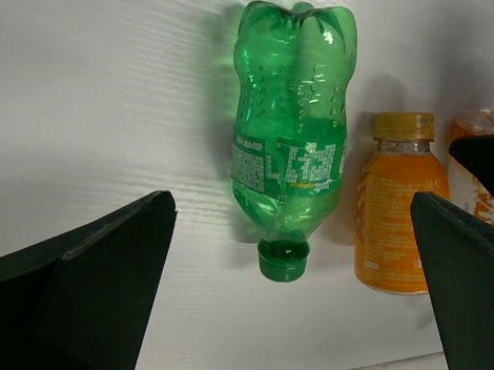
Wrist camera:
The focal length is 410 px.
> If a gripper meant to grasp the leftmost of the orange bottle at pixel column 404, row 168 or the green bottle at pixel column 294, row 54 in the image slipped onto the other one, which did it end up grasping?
the orange bottle
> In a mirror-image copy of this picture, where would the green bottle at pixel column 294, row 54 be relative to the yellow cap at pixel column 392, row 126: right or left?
right
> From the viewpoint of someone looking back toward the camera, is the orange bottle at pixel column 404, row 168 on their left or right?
left
